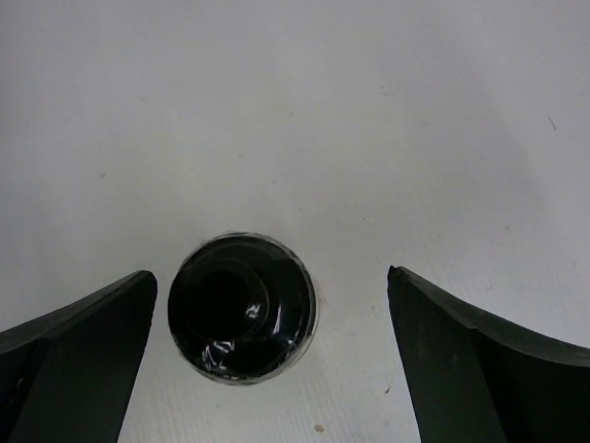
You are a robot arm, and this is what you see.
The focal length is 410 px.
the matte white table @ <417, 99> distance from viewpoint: 284 mm
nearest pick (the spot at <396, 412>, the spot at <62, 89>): the spot at <396, 412>
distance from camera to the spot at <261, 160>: 278 mm
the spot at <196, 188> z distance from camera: 275 mm
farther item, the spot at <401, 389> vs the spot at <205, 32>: the spot at <205, 32>
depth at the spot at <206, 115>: 288 mm
